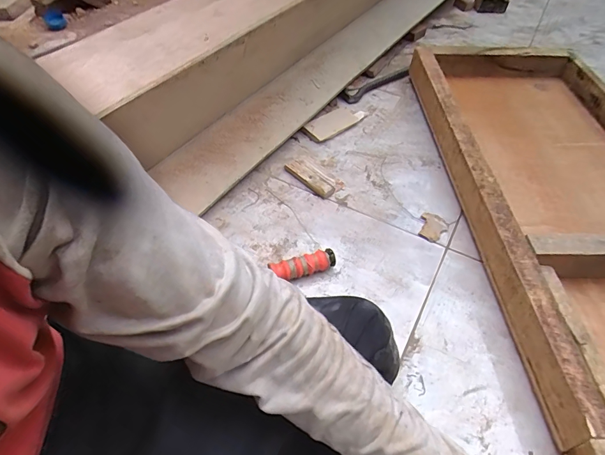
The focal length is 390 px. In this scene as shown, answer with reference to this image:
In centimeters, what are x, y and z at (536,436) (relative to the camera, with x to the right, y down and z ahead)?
(28.1, 25.1, 47.4)

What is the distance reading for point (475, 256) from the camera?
642mm

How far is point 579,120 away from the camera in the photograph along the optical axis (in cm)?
83.9

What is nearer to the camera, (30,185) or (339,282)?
(30,185)

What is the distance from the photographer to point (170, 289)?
240 millimetres

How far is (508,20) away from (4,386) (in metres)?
1.496

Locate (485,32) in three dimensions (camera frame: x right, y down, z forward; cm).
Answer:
(52.9, -56.3, 114.3)

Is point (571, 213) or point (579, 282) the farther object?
point (571, 213)

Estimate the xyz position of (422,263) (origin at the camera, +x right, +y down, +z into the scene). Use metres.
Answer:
(0.194, 0.058, 0.636)

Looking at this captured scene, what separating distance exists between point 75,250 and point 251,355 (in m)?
0.148

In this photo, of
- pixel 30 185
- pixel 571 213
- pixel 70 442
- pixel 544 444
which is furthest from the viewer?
pixel 571 213

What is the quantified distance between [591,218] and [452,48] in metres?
0.511

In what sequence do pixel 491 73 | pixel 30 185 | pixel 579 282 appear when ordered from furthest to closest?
1. pixel 491 73
2. pixel 579 282
3. pixel 30 185

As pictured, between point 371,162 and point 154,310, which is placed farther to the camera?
point 371,162

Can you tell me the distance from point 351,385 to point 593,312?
17.58 inches

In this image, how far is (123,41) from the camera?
2.698 feet

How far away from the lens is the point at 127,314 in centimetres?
24.3

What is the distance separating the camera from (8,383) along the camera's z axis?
205 mm

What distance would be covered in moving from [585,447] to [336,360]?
30.4 centimetres

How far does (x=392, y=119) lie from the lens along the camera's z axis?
0.904 metres

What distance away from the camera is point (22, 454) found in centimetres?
26.5

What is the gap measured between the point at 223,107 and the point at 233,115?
2.5 cm

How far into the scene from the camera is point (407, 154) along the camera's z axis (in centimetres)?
80.8
